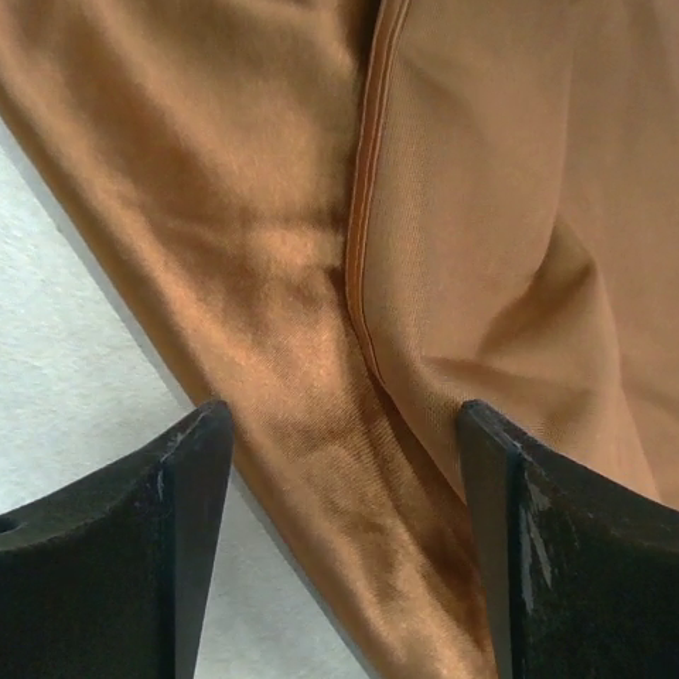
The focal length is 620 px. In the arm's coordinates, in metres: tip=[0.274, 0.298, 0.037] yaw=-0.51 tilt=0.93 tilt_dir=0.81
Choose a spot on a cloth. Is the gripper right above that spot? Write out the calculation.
Cloth: at (425, 204)
Going straight down, the gripper lands at: (317, 403)
Error right in the image ≈ 0.031 m
Error up in the image ≈ 0.057 m
Image right, in the arm's axes = (cos(yaw), sin(yaw)) = (cos(-0.51), sin(-0.51)) = (0.873, -0.488)
Image up, in the arm's axes = (-sin(yaw), cos(yaw)) = (0.488, 0.873)
Move = error right * image right + error up * image up = 0.031 * (0.873, -0.488) + 0.057 * (0.488, 0.873) = (0.055, 0.035) m
Target = tip + move = (0.274, 0.298) + (0.055, 0.035) = (0.329, 0.333) m
Distance to move = sqrt(0.055^2 + 0.035^2) = 0.065 m
Lined up (within 0.02 m)? 0.065 >= 0.02, so no
